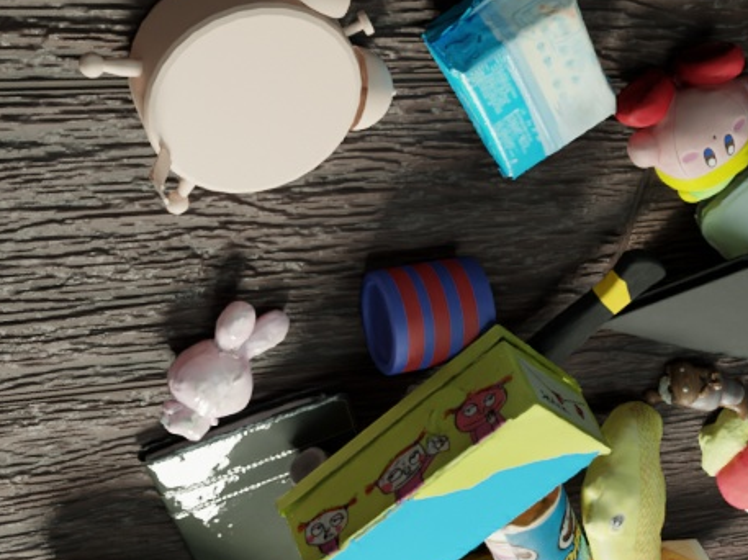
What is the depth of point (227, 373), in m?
1.030
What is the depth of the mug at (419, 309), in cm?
109.5
